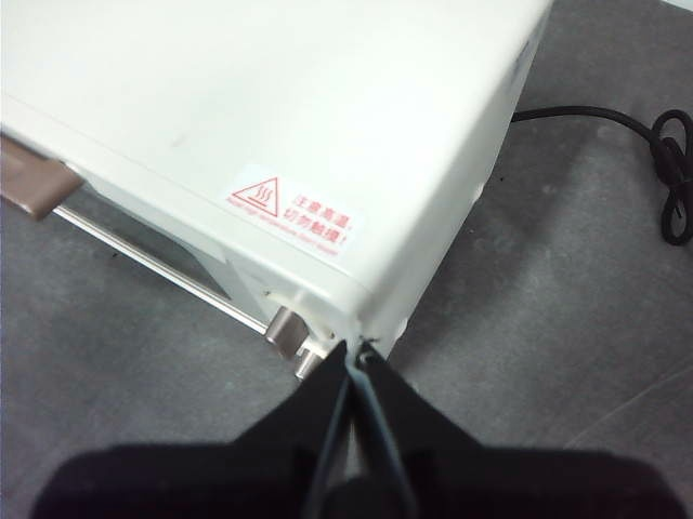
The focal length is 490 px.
Check whether the distance from the camera to the spot at column 571, row 130 exceeds 700 millimetres. Answer: No
What is the distance between the spot at column 61, row 176 and the spot at column 571, row 130, measured point to point? Answer in millimetres. Answer: 410 millimetres
Tell me how far into the scene the spot at column 61, row 176 sits, measured from the camera. Answer in millimetres. Answer: 216 millimetres
What's the camera's distance to the spot at column 377, row 122? Answer in millimetres. Answer: 209 millimetres
